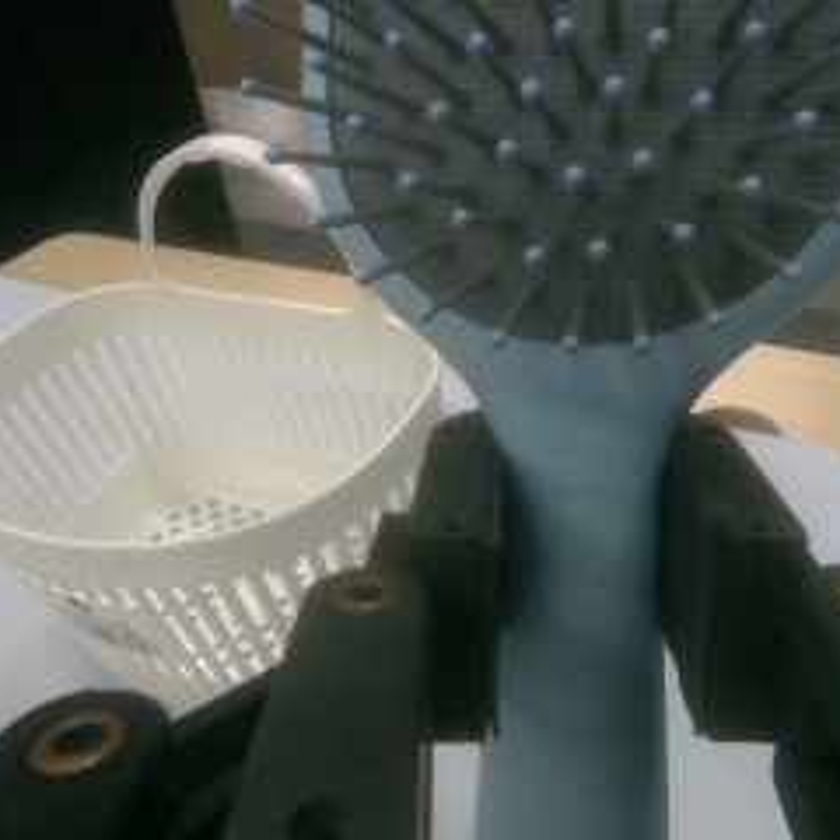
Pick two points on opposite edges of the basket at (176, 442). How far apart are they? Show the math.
True size: about 12.1 cm
Edges: (43, 597), (314, 309)
Size in the image = sqrt((314 - 43)^2 + (597 - 309)^2) = 395 px
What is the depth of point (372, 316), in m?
0.253
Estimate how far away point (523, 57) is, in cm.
7.7
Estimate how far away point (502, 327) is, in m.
0.083
